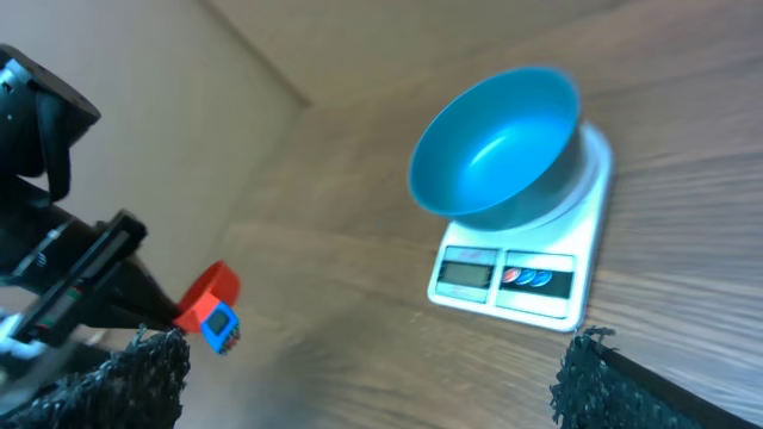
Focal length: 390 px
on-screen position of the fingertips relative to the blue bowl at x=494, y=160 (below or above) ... below
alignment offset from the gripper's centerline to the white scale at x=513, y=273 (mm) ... right: 122; down: 127
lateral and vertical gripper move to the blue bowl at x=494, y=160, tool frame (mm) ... right: 123; down: 51
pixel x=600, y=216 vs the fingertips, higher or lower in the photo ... higher
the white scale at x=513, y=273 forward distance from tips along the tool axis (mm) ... 229
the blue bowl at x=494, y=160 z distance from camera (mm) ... 420
